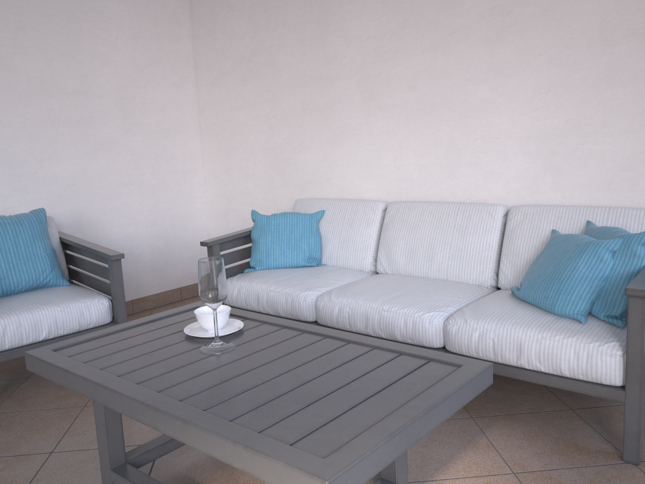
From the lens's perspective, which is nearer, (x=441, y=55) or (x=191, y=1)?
(x=441, y=55)

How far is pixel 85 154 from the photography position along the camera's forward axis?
3697 millimetres

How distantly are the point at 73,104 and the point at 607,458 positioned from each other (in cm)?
335

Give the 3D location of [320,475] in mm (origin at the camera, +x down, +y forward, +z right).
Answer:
(436, 1110, -4)

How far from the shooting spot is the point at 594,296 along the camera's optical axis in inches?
84.1

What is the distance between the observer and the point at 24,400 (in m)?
2.69

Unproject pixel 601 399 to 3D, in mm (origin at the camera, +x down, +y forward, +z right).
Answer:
(642, 2429, 1133)

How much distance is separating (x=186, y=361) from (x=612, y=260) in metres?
1.53

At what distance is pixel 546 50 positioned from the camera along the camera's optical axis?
2.70 meters

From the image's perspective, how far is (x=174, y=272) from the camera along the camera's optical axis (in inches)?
168

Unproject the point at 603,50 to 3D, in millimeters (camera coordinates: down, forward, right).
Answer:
(-821, 2551, 1206)

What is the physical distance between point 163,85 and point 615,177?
2.92 metres

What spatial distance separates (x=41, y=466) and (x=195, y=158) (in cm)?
264

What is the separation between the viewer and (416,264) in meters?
2.95

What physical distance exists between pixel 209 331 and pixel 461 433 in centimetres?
100

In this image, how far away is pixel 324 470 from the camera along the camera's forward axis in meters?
1.12

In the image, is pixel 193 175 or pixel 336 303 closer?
pixel 336 303

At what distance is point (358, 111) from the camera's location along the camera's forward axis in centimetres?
342

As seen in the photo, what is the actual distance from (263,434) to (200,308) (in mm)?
843

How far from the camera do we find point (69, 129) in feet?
11.8

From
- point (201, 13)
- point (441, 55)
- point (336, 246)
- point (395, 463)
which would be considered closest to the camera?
point (395, 463)

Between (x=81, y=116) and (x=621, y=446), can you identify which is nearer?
(x=621, y=446)

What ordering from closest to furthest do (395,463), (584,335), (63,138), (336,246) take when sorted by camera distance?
(395,463)
(584,335)
(336,246)
(63,138)
